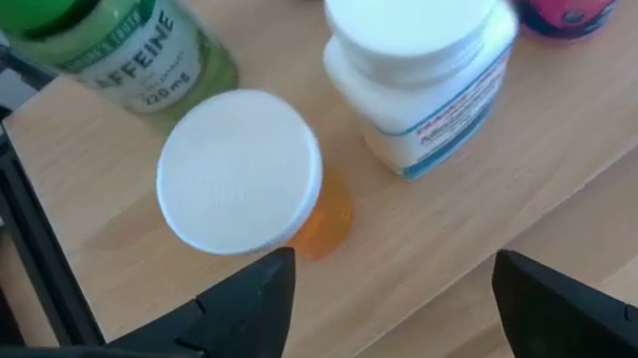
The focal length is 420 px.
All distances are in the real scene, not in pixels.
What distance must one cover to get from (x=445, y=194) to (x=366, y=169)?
3.2 centimetres

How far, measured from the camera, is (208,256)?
176 mm

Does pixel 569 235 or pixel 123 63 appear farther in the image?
pixel 569 235

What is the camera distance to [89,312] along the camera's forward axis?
20.5cm

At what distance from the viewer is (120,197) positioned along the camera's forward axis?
0.19 m

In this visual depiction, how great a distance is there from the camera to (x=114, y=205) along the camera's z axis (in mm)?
194

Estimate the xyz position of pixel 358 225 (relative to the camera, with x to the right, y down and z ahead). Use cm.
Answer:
(1.6, 1.8, 16.3)

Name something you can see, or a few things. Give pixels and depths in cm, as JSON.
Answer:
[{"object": "white bottle", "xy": [420, 50], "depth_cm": 8.7}, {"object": "white cap", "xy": [243, 174], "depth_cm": 10.7}, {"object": "green bottle", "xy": [94, 18], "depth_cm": 12.3}]

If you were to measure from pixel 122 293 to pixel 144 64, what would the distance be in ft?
0.32

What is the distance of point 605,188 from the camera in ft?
0.60

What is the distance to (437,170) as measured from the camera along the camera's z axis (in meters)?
0.16

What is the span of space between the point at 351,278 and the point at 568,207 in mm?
109

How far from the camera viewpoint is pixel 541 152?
0.498 feet

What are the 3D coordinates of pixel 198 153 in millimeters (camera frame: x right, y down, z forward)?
(-30, -6, 111)

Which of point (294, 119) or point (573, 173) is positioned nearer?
point (294, 119)

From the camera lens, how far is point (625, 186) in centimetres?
18.0

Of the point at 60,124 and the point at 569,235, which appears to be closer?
the point at 569,235

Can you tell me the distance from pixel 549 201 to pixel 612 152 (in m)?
0.03
